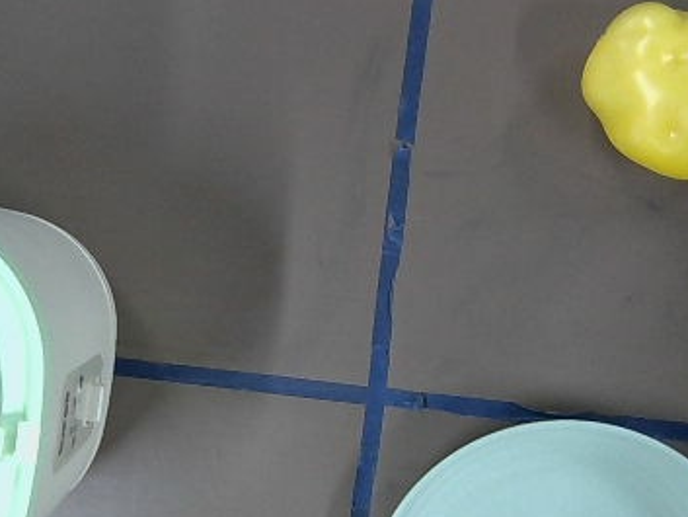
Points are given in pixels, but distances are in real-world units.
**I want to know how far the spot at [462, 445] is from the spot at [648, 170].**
They're about 17.3 cm apart.

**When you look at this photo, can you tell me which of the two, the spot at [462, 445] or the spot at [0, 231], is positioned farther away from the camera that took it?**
That would be the spot at [462, 445].

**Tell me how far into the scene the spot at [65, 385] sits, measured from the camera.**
Close to 35.3 cm.

